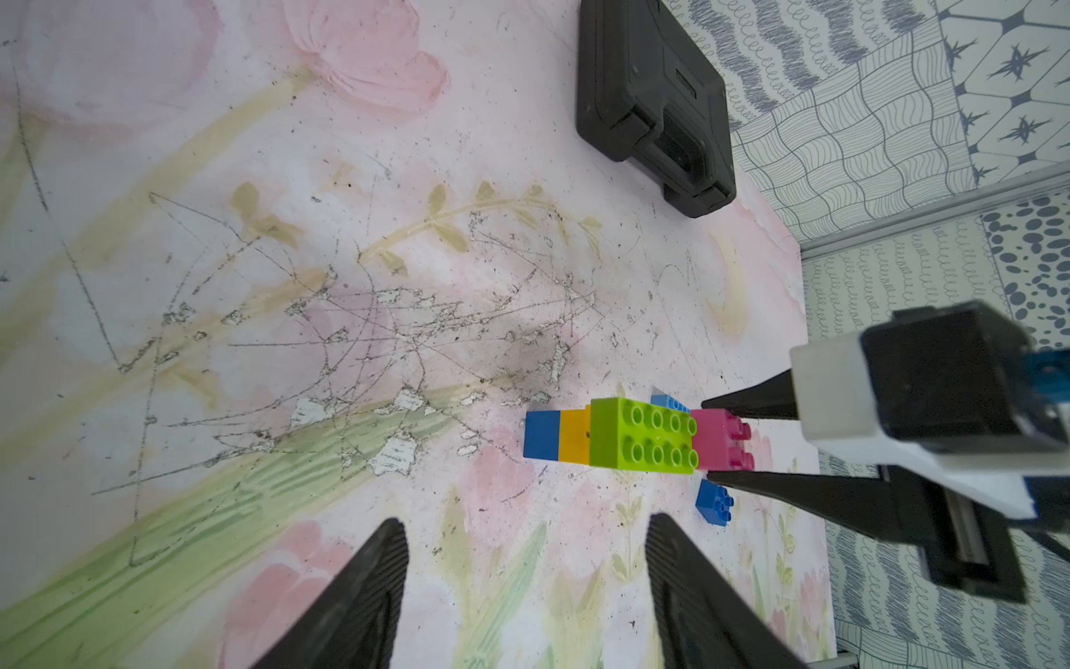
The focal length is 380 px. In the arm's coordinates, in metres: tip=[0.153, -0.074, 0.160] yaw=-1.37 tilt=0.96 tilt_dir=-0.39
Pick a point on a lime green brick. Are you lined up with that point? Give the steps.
Lime green brick: pixel (641, 435)
Spot straight below the gripper: (357, 485)
Error right in the picture ≈ 0.100 m
Error up in the picture ≈ 0.025 m
Picture right, in the arm's axes = (cos(yaw), sin(yaw)) = (cos(-1.37), sin(-1.37)) = (0.199, -0.980)
Picture up, in the arm's axes = (-sin(yaw), cos(yaw)) = (0.980, 0.199)
Move = error right · picture right + error up · picture up = 0.100 · (0.199, -0.980) + 0.025 · (0.980, 0.199) = (0.044, -0.093) m
Target = tip + move = (0.153, -0.074) + (0.044, -0.093) = (0.197, -0.167) m
Length of the move = √(0.044² + (-0.093)²) = 0.103 m
Lined up (within 0.02 m)? 0.103 ≥ 0.02, so no
